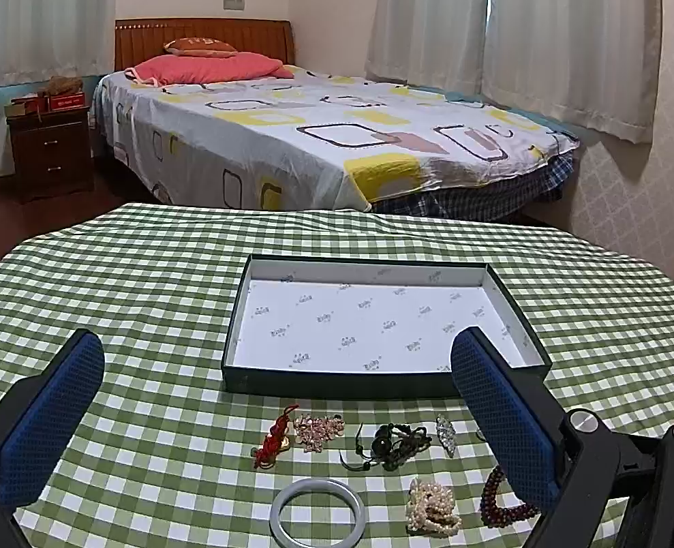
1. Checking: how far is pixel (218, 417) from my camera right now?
349 millimetres.
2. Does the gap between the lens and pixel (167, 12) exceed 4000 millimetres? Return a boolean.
False
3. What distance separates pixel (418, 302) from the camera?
533 millimetres.
